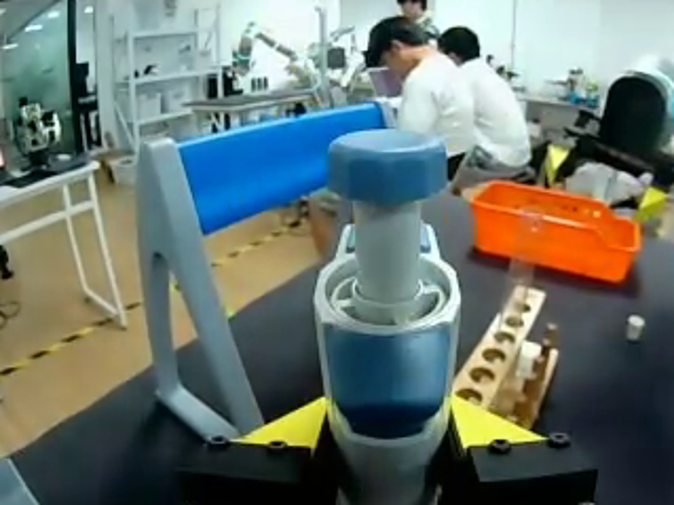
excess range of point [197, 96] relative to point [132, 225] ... 1.80 m
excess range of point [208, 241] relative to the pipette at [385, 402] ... 2.67 m
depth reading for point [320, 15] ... 3.05 m
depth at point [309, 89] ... 3.00 m
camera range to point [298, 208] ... 3.20 m
